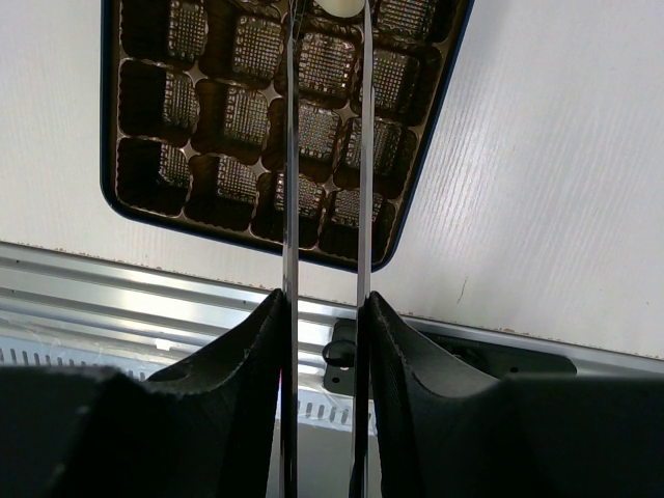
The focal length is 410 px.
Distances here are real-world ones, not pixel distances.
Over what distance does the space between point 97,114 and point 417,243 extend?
0.25 metres

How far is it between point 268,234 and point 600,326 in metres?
0.27

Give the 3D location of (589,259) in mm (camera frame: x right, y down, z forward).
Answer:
(190, 8, 299)

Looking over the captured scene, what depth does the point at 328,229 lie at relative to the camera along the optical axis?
0.28m

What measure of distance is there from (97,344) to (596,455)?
0.41 m

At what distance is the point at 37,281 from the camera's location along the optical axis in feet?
1.11

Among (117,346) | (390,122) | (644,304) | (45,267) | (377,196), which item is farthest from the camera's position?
(117,346)

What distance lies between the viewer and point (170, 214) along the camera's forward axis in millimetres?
251

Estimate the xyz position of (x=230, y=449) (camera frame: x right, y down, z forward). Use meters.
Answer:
(-0.015, 0.030, 0.061)

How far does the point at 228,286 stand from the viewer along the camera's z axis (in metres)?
0.33

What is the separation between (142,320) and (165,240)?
0.08 metres

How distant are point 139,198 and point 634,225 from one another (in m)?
0.34

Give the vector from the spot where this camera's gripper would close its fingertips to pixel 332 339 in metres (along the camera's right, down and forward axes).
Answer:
(0.002, 0.057, 0.184)

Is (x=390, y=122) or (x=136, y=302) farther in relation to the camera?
(x=136, y=302)

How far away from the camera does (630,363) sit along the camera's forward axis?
1.084 ft

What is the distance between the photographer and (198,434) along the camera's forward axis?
0.169 ft

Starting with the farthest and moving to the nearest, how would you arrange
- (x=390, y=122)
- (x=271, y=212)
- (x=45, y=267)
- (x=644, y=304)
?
(x=45, y=267) → (x=644, y=304) → (x=271, y=212) → (x=390, y=122)

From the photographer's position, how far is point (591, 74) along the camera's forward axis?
25.2 centimetres

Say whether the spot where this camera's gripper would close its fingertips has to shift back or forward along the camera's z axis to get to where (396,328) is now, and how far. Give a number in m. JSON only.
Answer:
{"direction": "back", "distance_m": 0.043}

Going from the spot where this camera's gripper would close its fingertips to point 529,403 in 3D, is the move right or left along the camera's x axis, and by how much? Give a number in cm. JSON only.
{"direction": "right", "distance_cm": 1.9}

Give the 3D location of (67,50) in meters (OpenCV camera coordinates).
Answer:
(-0.177, -0.132, 0.268)

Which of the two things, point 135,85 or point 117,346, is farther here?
point 117,346

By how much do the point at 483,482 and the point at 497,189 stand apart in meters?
0.27

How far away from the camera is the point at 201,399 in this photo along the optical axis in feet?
0.16

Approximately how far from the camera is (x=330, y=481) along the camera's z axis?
405 mm

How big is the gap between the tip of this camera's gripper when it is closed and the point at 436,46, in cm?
14.6

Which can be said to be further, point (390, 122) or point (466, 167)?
point (466, 167)
